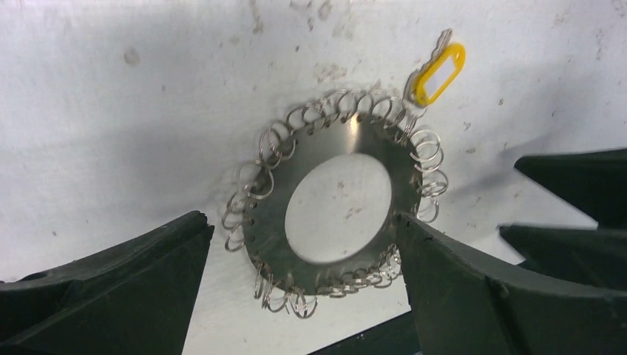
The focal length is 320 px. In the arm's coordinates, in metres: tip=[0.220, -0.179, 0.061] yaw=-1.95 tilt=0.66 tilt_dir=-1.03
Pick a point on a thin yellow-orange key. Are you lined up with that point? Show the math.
Thin yellow-orange key: pixel (432, 83)
Where the gripper would land if lowered vertically: (266, 179)
Error right in the picture ≈ 0.119 m
Error up in the picture ≈ 0.054 m
Picture right, in the arm's axes = (cos(yaw), sin(yaw)) = (cos(-1.95), sin(-1.95)) = (-0.370, -0.929)
Picture up, in the arm's axes = (-sin(yaw), cos(yaw)) = (0.929, -0.370)
Move = error right * picture right + error up * picture up = 0.119 * (-0.370, -0.929) + 0.054 * (0.929, -0.370) = (0.006, -0.131) m
New position = tip + move = (0.220, -0.179) + (0.006, -0.131) = (0.226, -0.310) m
Distance to move = sqrt(0.006^2 + (-0.131)^2) = 0.131 m
Lined up (within 0.02 m)? 0.131 >= 0.02, so no
